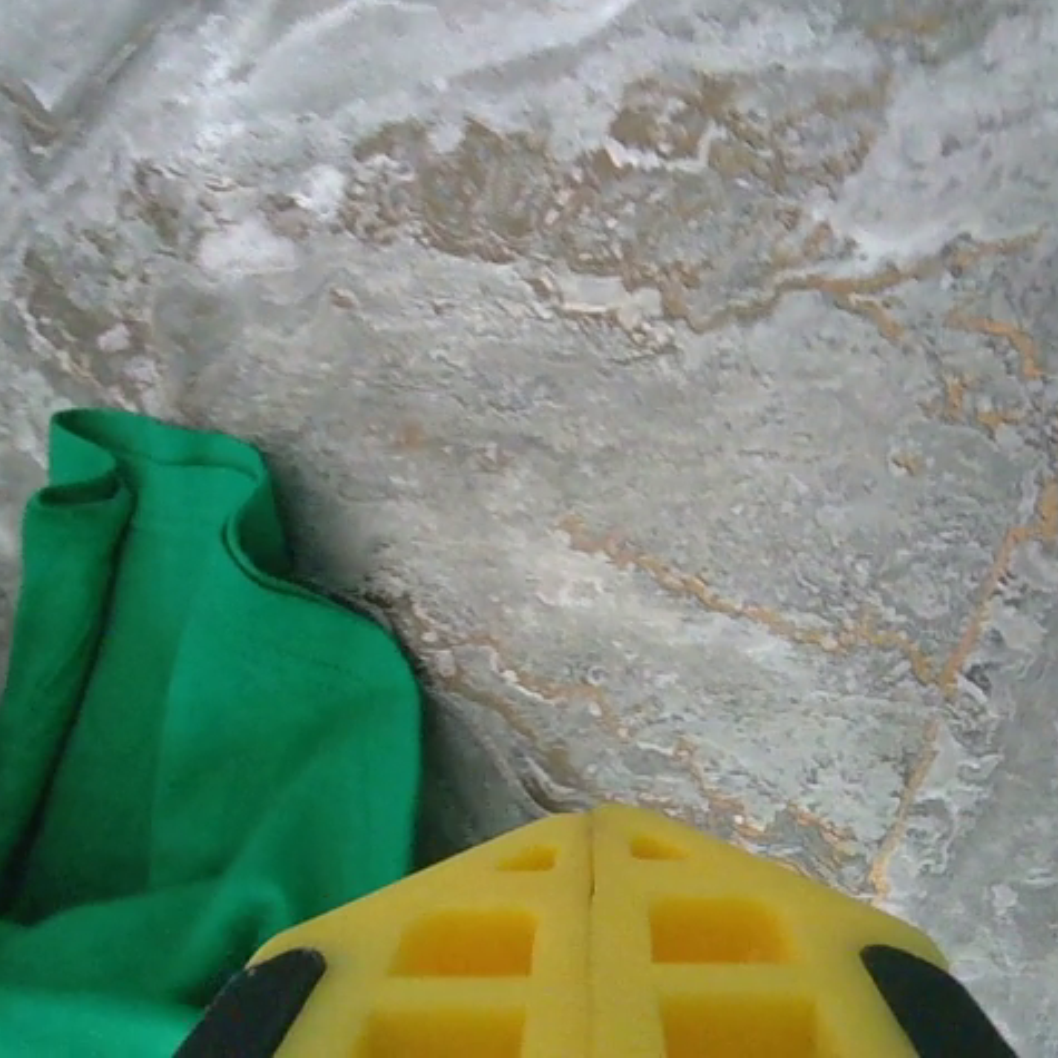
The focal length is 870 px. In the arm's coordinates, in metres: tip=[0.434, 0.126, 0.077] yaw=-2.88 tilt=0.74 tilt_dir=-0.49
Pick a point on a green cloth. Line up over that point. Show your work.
Green cloth: at (201, 778)
Going straight down, the gripper lands at: (792, 747)
Offset right in the picture: about -0.139 m
Offset up in the picture: about -0.020 m
Picture right, in the arm's axes = (cos(yaw), sin(yaw)) = (cos(-2.88), sin(-2.88)) = (-0.966, -0.259)
Picture up, in the arm's axes = (-sin(yaw), cos(yaw)) = (0.259, -0.966)
Move = offset right * picture right + offset up * picture up = -0.139 * (-0.966, -0.259) + (-0.020) * (0.259, -0.966) = (0.129, 0.055) m
Target = tip + move = (0.434, 0.126) + (0.129, 0.055) = (0.563, 0.181) m
Distance to move = sqrt(0.129^2 + 0.055^2) = 0.140 m
Lined up to begin with (within 0.02 m)? 0.140 >= 0.02, so no
